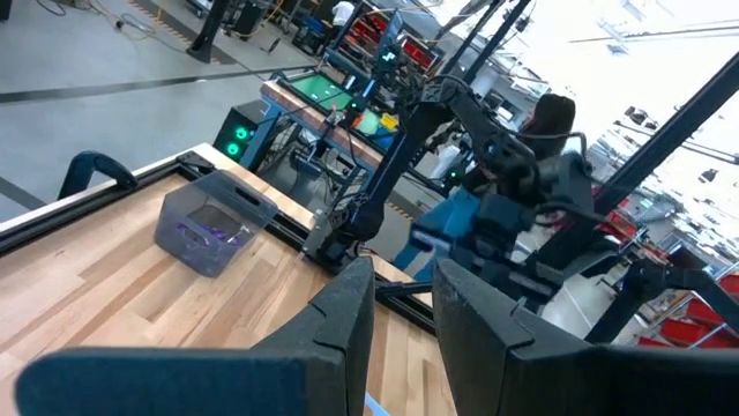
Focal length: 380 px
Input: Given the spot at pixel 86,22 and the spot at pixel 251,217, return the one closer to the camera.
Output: The spot at pixel 251,217.
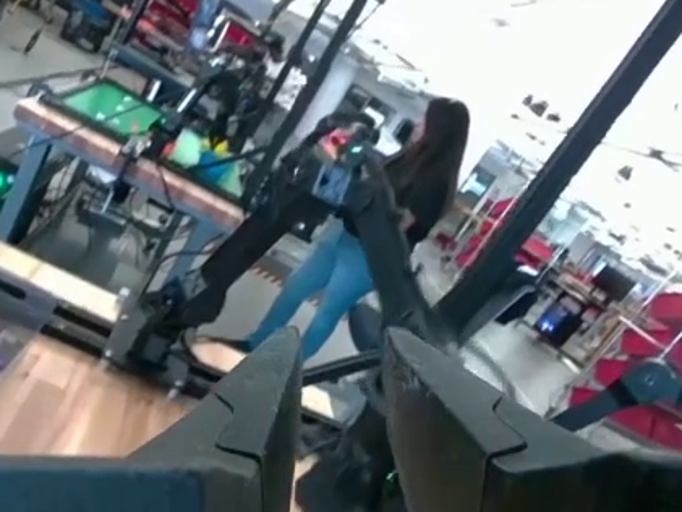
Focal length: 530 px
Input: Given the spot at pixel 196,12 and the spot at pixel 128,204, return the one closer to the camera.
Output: The spot at pixel 128,204.
